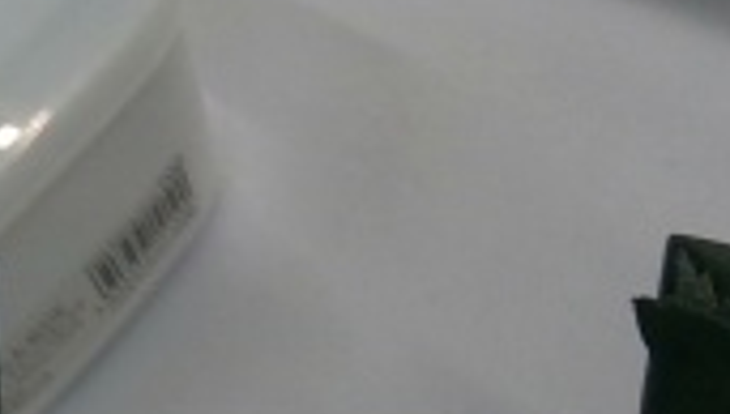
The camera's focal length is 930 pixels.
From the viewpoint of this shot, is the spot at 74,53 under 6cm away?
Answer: no
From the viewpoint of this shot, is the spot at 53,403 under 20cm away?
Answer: yes
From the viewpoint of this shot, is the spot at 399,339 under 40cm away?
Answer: yes
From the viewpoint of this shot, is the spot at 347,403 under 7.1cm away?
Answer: no
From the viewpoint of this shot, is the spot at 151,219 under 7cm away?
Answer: no
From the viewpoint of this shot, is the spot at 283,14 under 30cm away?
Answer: yes
